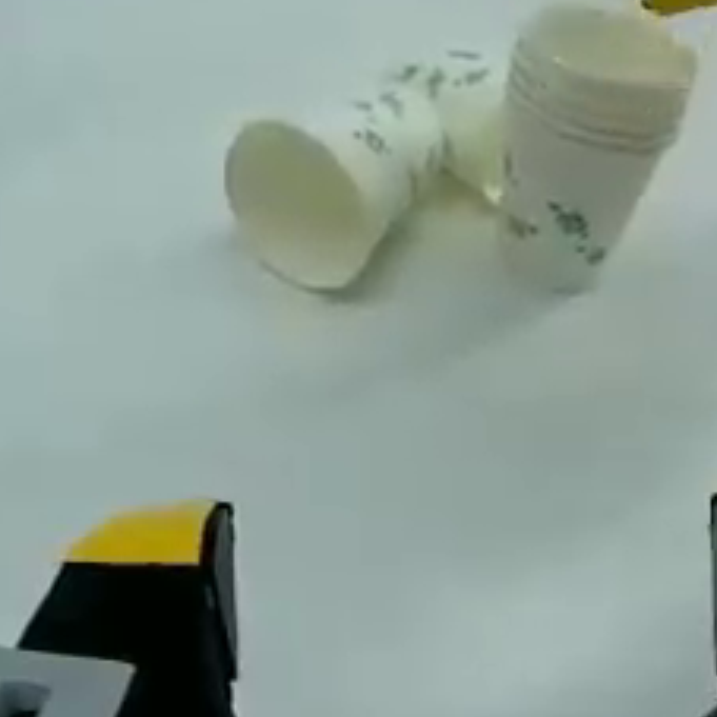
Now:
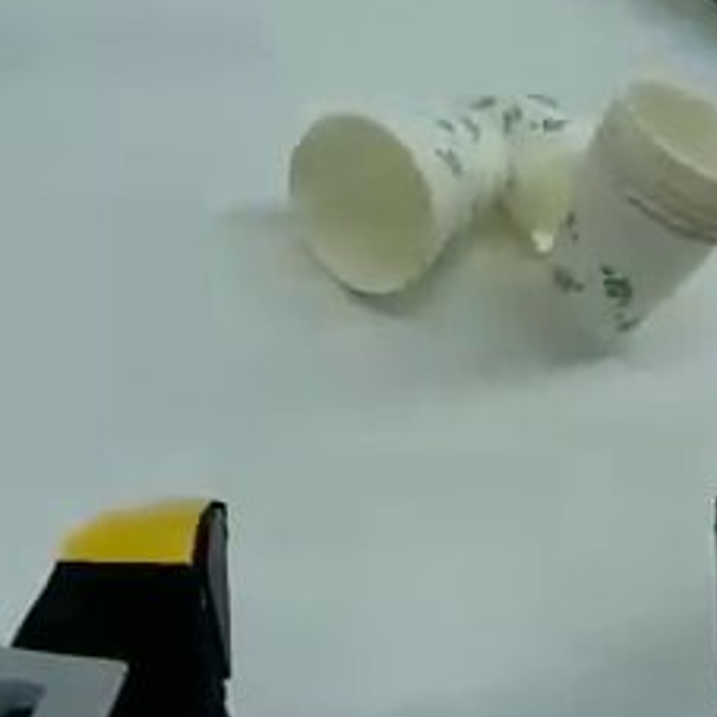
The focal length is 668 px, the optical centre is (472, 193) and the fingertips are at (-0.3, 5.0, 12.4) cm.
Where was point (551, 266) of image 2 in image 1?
[504, 216]
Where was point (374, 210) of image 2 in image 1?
[309, 207]
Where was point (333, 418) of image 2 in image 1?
[309, 416]
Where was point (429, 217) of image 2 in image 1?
[360, 201]
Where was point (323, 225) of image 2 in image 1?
[268, 234]
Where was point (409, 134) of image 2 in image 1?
[323, 125]
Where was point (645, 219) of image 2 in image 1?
[578, 145]
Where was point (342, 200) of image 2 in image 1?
[279, 206]
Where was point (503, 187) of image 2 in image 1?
[441, 151]
